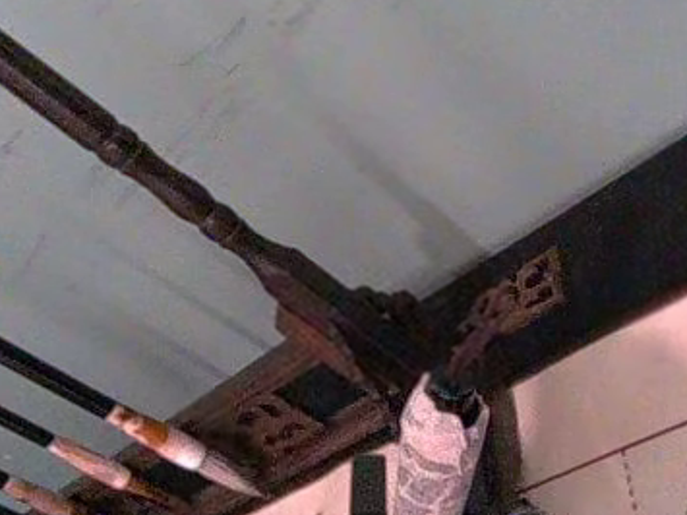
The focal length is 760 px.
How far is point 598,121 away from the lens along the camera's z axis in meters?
0.358

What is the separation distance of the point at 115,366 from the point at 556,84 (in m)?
0.333

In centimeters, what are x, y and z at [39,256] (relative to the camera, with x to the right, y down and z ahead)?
(-17.3, -0.1, 44.3)

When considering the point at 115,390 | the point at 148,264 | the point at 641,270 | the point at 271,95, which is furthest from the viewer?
the point at 115,390

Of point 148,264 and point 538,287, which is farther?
point 148,264

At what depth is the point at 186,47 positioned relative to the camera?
0.345m

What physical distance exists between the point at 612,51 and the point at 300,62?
140 mm

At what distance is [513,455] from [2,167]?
0.290 m

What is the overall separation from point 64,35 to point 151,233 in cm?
12.0

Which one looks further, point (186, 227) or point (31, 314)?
point (31, 314)

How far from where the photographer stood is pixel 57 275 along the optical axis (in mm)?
453

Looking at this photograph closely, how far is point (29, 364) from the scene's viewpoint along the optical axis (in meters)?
0.291

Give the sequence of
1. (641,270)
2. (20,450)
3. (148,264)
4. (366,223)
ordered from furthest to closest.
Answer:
1. (20,450)
2. (148,264)
3. (366,223)
4. (641,270)

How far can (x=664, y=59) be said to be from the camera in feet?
1.093

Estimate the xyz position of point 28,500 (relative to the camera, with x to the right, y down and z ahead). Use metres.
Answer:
(-0.141, 0.109, 0.351)

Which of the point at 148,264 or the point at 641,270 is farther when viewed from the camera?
the point at 148,264

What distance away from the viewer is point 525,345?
35.4 cm

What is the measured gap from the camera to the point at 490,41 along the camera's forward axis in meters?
0.333

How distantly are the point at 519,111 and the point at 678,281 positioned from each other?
108 millimetres

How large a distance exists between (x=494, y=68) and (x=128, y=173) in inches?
7.08

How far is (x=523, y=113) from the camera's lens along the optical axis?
1.172ft

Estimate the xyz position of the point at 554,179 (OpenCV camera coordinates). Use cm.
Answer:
(10.8, -4.0, 38.3)

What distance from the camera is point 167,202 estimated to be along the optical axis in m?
0.247
